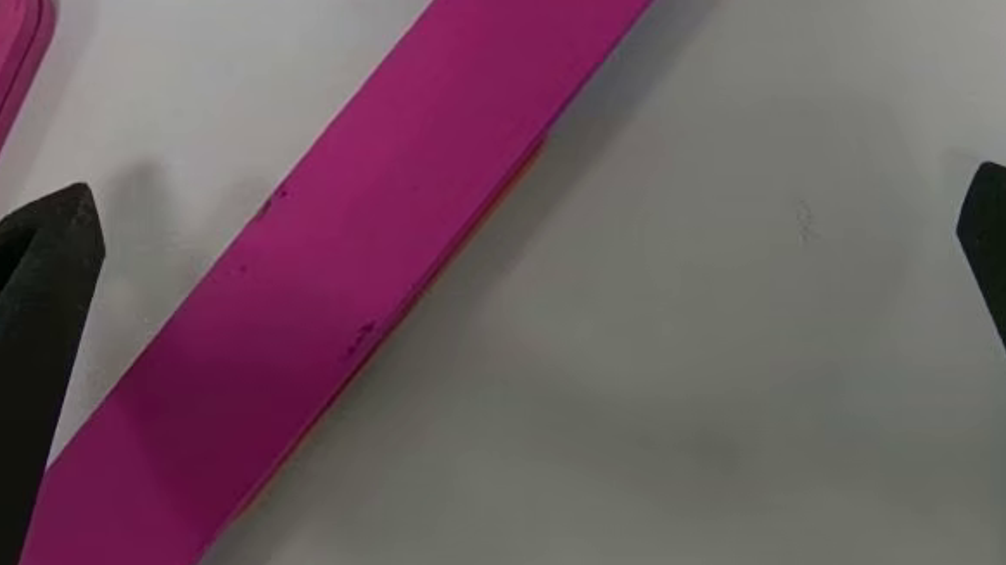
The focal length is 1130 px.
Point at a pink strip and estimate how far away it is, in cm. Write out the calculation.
Pixel: (310, 287)
Edges: (249, 224), (385, 336)
Apparent size = sqrt((385 - 249)^2 + (336 - 224)^2) = 176 px
True size: about 2.0 cm
Depth = focal length * true size / apparent size = 1130 * 2.0 / 176 = 12.8 cm
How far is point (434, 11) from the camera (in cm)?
13.0
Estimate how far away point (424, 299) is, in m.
0.138
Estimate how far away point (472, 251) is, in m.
0.139
